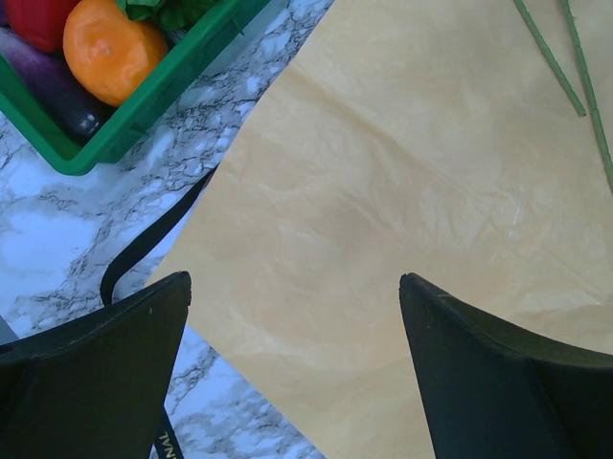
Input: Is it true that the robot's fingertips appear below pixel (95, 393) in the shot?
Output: no
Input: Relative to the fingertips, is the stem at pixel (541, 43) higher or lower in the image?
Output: higher
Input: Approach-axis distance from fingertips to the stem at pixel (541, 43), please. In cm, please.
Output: about 24.0 cm
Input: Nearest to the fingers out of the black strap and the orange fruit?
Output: the orange fruit
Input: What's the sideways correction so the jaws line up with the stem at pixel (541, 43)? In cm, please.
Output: right: 20.1 cm
